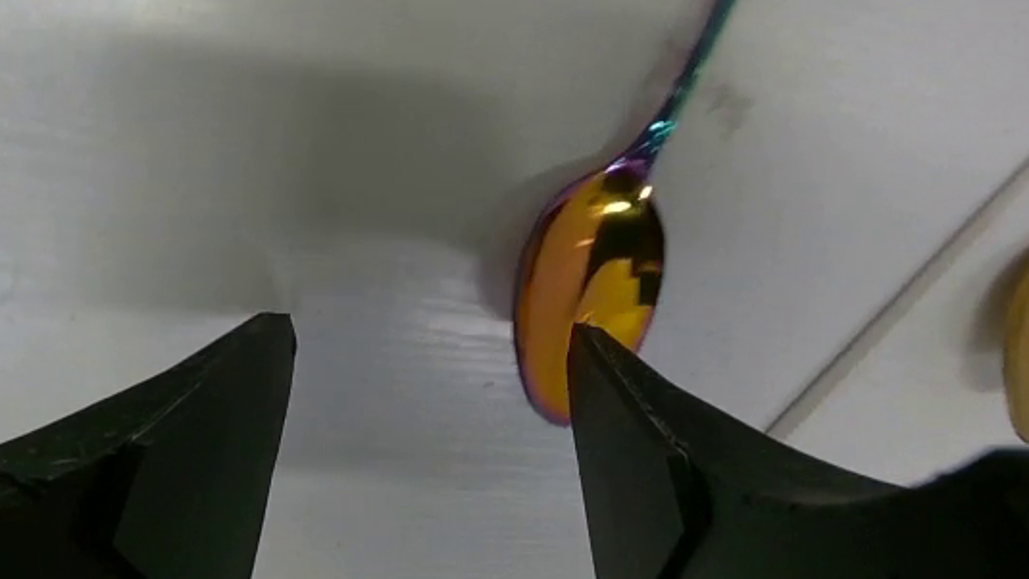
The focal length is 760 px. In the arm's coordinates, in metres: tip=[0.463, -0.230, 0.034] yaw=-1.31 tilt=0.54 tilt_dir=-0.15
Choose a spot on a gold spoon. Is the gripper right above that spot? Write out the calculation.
Gold spoon: pixel (595, 252)
Going straight down, the gripper lands at: (411, 302)
Gap right in the picture ≈ 0.034 m
Gap up in the picture ≈ 0.015 m
Picture right, in the arm's axes = (cos(yaw), sin(yaw)) = (cos(-1.31), sin(-1.31)) = (0.258, -0.966)
Picture up, in the arm's axes = (-sin(yaw), cos(yaw)) = (0.966, 0.258)
Move = gap right × picture right + gap up × picture up = 0.034 × (0.258, -0.966) + 0.015 × (0.966, 0.258) = (0.023, -0.029) m
Goal = tip + move = (0.463, -0.230) + (0.023, -0.029) = (0.486, -0.259) m
Distance to move = √(0.023² + (-0.029)²) = 0.037 m
Lined up (within 0.02 m)? 0.037 ≥ 0.02, so no
